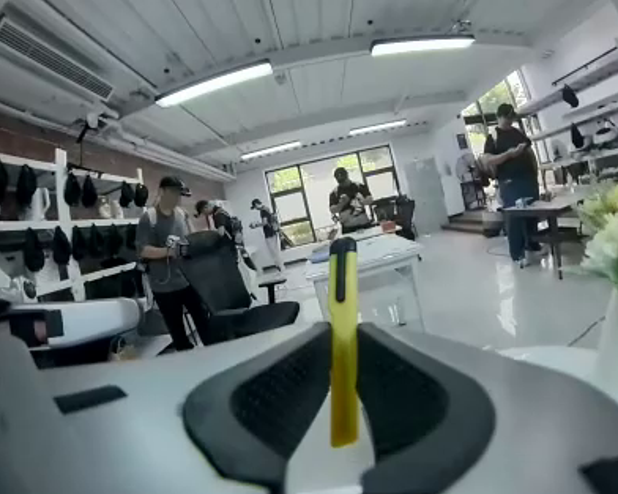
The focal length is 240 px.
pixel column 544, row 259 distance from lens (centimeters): 186.2
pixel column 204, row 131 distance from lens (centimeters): 357.1
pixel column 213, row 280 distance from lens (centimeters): 181.5
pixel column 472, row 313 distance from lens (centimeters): 166.0
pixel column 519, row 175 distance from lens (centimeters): 179.0
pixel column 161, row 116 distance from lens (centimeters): 272.0
